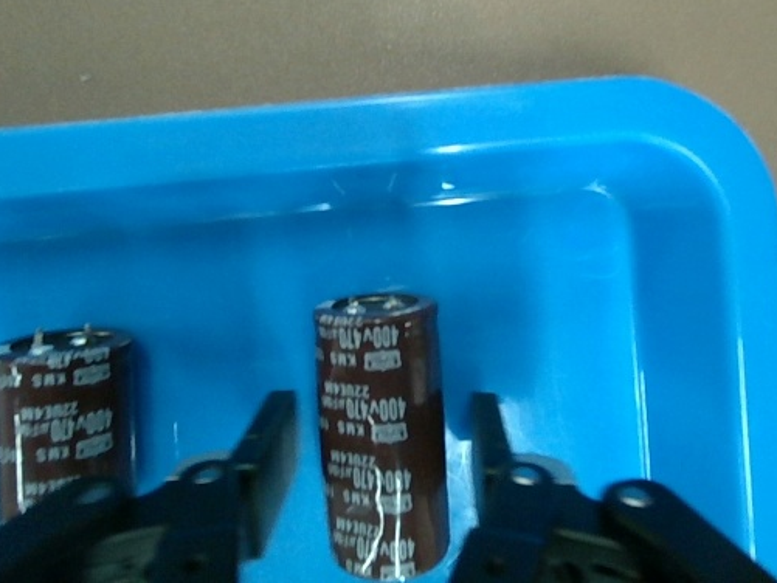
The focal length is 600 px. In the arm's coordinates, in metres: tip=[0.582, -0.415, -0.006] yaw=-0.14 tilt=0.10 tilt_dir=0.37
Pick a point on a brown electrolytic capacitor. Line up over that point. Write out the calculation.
Brown electrolytic capacitor: pixel (380, 428)
Spot straight below the gripper: (381, 444)
Error right in the picture: about -0.001 m
Error up in the picture: about 0.018 m
Picture right, in the arm's axes = (cos(yaw), sin(yaw)) = (cos(-0.14), sin(-0.14)) = (0.990, -0.140)
Picture up, in the arm's axes = (-sin(yaw), cos(yaw)) = (0.140, 0.990)
Move = error right * picture right + error up * picture up = -0.001 * (0.990, -0.140) + 0.018 * (0.140, 0.990) = (0.002, 0.018) m
Goal = tip + move = (0.582, -0.415) + (0.002, 0.018) = (0.584, -0.397) m
Distance to move = sqrt(0.002^2 + 0.018^2) = 0.018 m
Lined up to begin with (within 0.02 m)? 0.018 < 0.02, so yes
